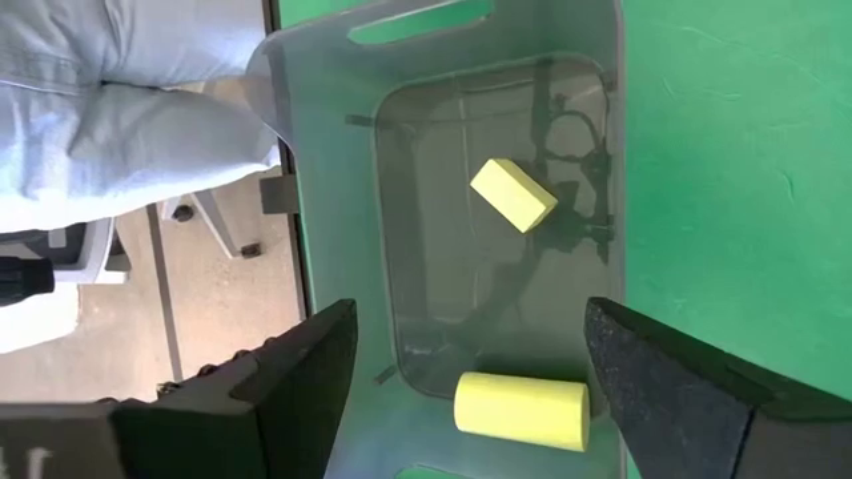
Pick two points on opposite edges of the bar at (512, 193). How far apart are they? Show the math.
Real size: about 3.4 cm
Edge pixels: (482, 168), (543, 219)
Apparent size = sqrt((543 - 482)^2 + (219 - 168)^2) = 80 px
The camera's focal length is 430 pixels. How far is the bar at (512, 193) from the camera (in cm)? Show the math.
Depth = focal length * real size / apparent size = 430 * 3.4 / 80 = 18.3 cm
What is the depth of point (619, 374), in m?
0.088
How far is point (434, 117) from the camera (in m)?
0.226
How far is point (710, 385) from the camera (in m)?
0.064
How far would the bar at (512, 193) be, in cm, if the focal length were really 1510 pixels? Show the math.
Depth = focal length * real size / apparent size = 1510 * 3.4 / 80 = 64.2 cm
